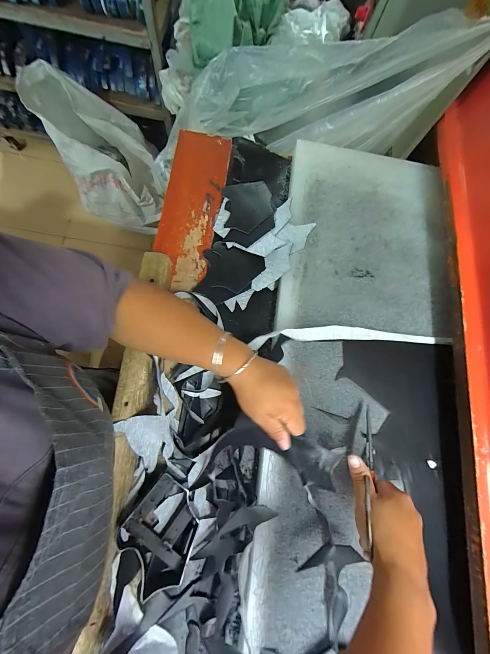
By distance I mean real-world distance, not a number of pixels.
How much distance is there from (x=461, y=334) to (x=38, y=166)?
204.1cm

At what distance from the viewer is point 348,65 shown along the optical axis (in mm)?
530

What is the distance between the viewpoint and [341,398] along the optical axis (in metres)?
0.436

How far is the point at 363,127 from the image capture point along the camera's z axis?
0.521 metres

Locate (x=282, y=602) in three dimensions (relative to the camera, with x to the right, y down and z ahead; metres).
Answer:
(0.053, 0.389, 0.366)

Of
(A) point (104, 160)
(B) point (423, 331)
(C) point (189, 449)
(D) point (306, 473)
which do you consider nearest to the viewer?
(D) point (306, 473)

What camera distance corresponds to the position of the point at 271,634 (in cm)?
35.5

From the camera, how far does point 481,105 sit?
45.6 cm

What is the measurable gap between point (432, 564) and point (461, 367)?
0.955ft

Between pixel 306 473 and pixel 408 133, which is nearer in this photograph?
pixel 306 473

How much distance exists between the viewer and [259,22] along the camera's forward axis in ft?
2.853

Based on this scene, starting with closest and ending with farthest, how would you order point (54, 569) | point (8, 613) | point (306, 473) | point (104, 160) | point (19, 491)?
point (8, 613) < point (54, 569) < point (19, 491) < point (306, 473) < point (104, 160)

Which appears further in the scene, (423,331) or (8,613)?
(423,331)

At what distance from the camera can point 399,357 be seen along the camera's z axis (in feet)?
1.523

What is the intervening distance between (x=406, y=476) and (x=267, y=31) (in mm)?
1387

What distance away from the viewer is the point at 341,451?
34.8cm

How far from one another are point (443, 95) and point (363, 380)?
54.0 cm

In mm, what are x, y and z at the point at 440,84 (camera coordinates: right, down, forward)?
(340, -421, 449)

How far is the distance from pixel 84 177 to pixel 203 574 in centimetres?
134.3

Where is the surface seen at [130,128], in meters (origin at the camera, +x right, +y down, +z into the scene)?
(-0.541, -0.936, 1.223)

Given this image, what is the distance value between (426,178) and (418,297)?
0.260 metres

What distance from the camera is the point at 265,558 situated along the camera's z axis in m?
0.373

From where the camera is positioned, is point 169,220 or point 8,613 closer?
point 8,613
